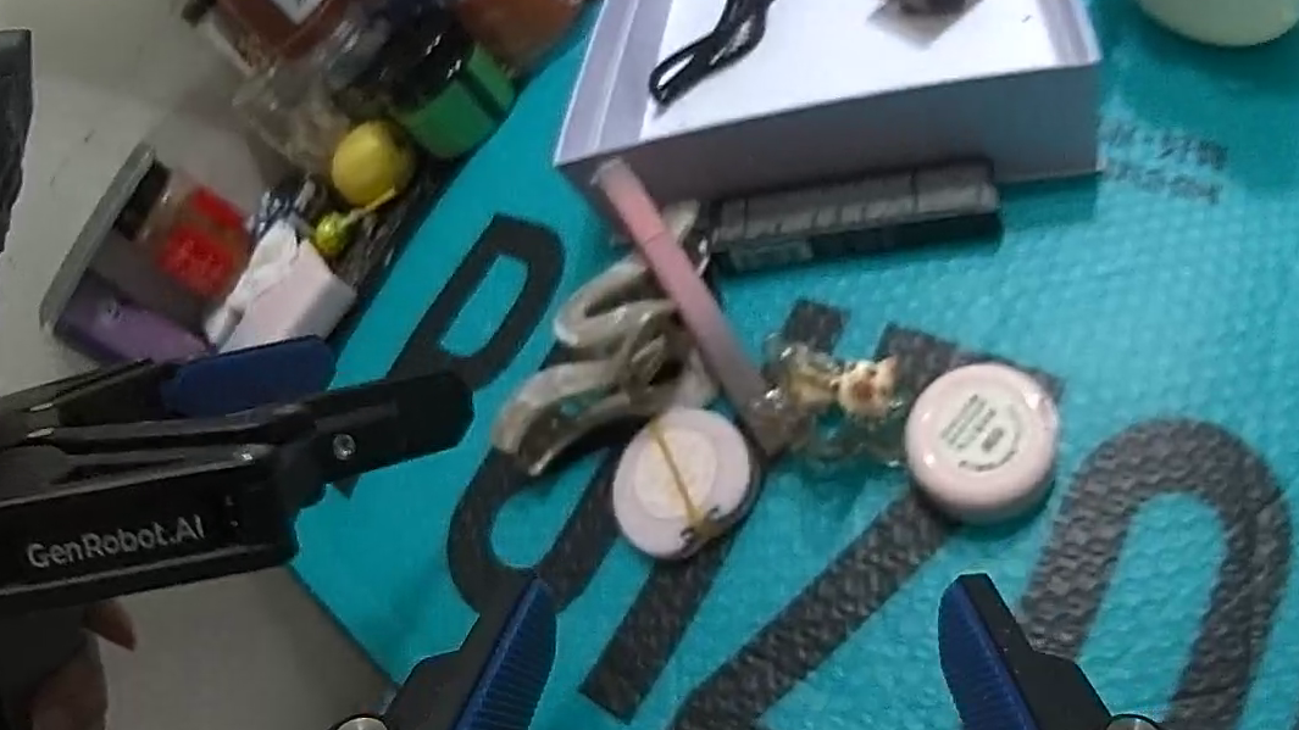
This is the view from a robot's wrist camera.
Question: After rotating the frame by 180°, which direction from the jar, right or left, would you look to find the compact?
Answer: Right

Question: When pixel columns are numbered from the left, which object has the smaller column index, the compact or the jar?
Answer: The compact

